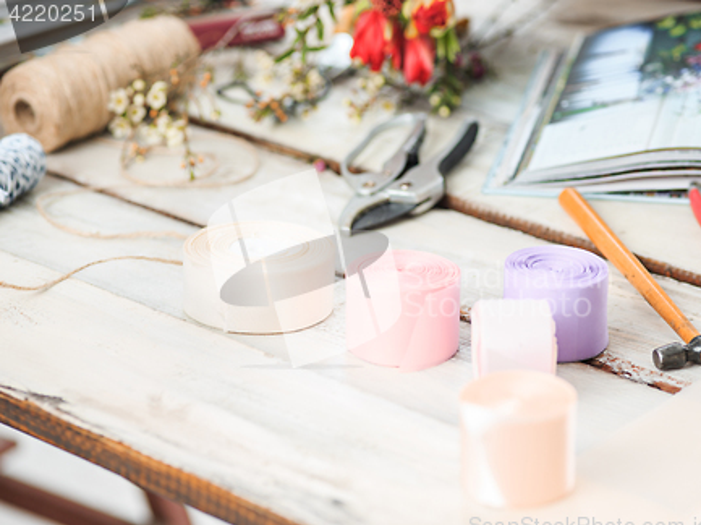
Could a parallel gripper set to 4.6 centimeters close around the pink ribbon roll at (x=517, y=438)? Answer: no
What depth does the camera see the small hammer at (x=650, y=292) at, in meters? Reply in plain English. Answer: From the lens, the small hammer at (x=650, y=292) is about 0.984 meters away.
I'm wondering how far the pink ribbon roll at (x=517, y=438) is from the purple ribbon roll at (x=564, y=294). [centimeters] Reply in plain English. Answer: As the crow flies, the purple ribbon roll at (x=564, y=294) to the pink ribbon roll at (x=517, y=438) is 17.2 centimeters.
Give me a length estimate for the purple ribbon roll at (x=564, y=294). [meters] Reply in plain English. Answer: In real life, the purple ribbon roll at (x=564, y=294) is about 0.091 meters long.
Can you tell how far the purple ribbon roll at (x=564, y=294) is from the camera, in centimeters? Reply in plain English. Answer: The camera sees the purple ribbon roll at (x=564, y=294) at a depth of 89.1 centimeters.
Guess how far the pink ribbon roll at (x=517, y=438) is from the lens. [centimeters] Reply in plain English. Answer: The estimated depth of the pink ribbon roll at (x=517, y=438) from the camera is 74.9 centimeters.
